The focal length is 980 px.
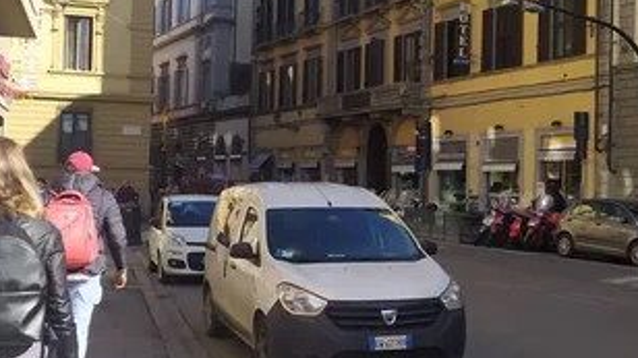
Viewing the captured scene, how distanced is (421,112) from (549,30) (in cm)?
824

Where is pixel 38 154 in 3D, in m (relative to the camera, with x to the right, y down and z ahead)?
(-10.88, -0.97, 37.90)

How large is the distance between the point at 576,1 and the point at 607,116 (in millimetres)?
4057

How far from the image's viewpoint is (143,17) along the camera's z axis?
125 feet

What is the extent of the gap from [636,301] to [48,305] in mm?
12075

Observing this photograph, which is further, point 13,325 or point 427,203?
point 427,203

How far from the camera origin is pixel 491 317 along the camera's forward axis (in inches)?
470

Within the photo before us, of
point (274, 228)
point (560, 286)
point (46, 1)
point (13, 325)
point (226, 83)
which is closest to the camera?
point (13, 325)

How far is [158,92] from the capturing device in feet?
237

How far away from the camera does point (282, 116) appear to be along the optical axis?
52.4 metres

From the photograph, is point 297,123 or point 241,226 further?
point 297,123

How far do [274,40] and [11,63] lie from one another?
78.6 ft

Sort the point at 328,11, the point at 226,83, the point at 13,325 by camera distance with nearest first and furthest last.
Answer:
1. the point at 13,325
2. the point at 328,11
3. the point at 226,83

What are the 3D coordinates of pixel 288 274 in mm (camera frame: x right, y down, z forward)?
(-235, 744, 7664)

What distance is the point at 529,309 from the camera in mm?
12869

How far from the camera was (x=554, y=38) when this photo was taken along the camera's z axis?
3156 cm

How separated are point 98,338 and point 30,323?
6786mm

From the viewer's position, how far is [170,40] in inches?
2654

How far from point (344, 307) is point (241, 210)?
2.57m

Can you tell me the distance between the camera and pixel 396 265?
7993 millimetres

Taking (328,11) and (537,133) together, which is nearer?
(537,133)

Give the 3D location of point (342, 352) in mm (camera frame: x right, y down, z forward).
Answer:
(175, 1279, 7219)

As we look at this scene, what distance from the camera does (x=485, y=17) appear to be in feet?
115
